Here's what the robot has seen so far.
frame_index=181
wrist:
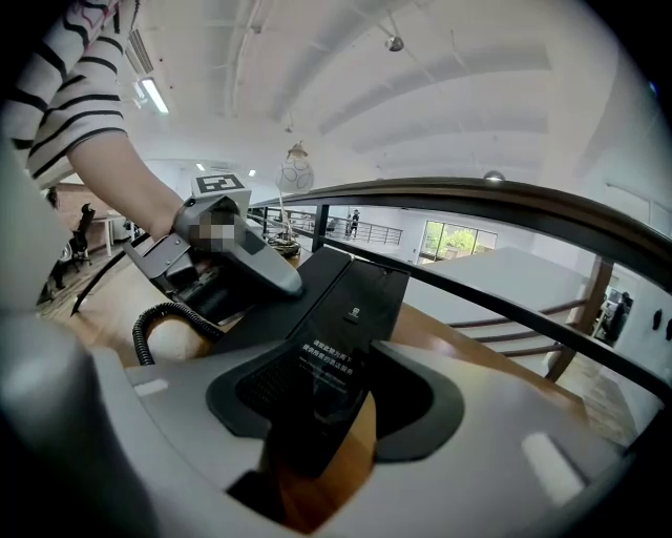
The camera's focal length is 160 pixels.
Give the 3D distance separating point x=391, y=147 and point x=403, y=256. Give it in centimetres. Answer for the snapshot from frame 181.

Point x=391, y=147 and point x=403, y=256 are 479 cm apart.

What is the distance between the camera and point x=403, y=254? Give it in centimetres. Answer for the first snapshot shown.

The camera sees point x=403, y=254 at a depth of 735 cm.

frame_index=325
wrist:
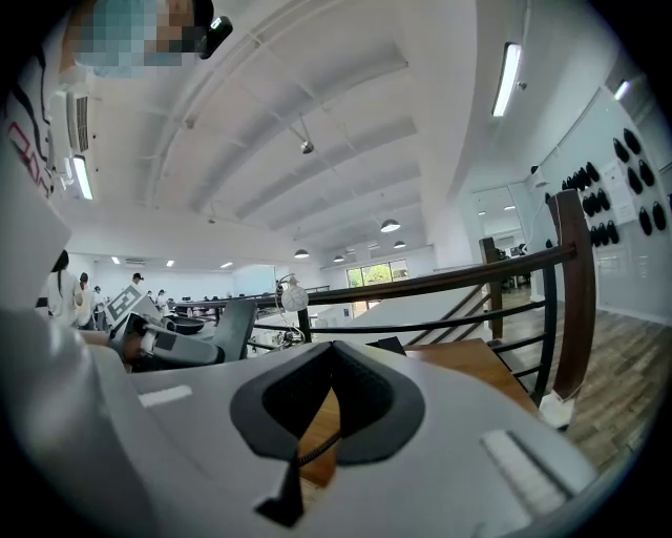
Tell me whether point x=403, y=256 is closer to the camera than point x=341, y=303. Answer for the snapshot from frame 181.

no

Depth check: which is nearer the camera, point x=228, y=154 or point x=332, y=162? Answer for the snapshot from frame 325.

Weighing point x=228, y=154 against point x=332, y=162 for camera distance, the nearer is point x=228, y=154.

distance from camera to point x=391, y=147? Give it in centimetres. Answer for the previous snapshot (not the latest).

The distance between the lens and point x=391, y=147 is 447 cm.

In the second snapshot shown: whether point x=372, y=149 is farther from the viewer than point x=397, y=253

no

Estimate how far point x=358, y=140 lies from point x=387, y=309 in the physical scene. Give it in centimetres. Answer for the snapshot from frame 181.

The real-world distance between point x=387, y=309 and point x=358, y=140 is approximately 629 cm.

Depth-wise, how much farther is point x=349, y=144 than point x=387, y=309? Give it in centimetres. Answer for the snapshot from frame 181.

Point x=349, y=144 sits deeper in the scene than point x=387, y=309, by 481 cm.

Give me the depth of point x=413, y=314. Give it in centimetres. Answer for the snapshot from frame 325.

From the lens, point x=413, y=314 is about 210 cm away.

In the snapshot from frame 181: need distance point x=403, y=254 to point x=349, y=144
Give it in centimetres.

The distance from point x=403, y=254 to point x=349, y=144 is 537 cm.

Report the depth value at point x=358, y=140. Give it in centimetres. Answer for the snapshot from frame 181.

Looking through the camera, point x=358, y=140 is about 456 cm away.

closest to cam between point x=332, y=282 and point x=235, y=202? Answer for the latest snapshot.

Of point x=332, y=282 and point x=235, y=202, the one in front from the camera's view is point x=235, y=202.

